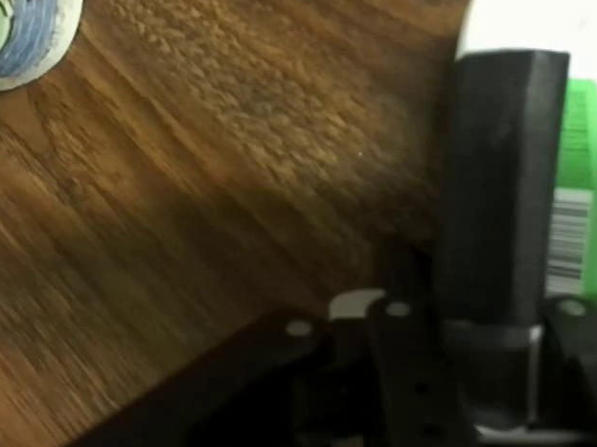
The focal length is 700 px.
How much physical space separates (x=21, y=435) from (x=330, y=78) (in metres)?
0.152

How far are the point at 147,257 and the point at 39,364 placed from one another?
2.05 inches

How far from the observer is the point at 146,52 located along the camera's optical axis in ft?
0.717

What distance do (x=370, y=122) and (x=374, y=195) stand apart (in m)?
0.021

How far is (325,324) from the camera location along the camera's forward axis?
0.123 metres

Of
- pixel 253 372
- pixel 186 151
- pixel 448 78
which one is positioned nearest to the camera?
pixel 253 372

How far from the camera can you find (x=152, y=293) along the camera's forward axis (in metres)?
0.218

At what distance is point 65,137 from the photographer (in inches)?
8.92

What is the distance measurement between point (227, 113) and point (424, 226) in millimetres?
68

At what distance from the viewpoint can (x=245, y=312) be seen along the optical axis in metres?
0.209

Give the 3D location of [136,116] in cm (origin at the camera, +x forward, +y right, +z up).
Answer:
(21.9, -5.1, 3.4)

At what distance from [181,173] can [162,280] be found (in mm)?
34

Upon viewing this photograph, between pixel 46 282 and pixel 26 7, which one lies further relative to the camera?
pixel 46 282

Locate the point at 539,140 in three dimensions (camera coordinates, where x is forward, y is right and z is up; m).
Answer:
(0.116, 0.040, 0.014)

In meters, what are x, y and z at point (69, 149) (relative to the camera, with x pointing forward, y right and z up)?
(0.226, -0.074, 0.024)

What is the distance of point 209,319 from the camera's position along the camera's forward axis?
21.2 cm

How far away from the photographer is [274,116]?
207 mm

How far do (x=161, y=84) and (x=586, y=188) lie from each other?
0.131 meters

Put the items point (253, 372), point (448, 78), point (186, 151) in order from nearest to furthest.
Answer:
point (253, 372) → point (448, 78) → point (186, 151)

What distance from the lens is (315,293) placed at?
0.666 ft

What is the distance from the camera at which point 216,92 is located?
21.2 cm

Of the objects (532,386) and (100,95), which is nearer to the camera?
(532,386)
